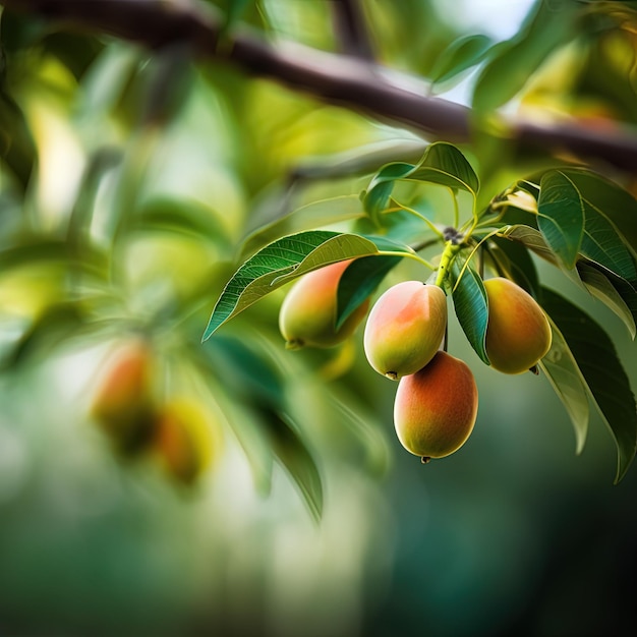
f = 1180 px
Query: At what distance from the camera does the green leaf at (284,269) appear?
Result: Maybe 0.919 m.
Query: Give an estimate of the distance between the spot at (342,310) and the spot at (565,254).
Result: Best guess: 0.239 m.
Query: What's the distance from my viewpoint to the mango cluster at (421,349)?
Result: It's roughly 0.942 m from the lens.
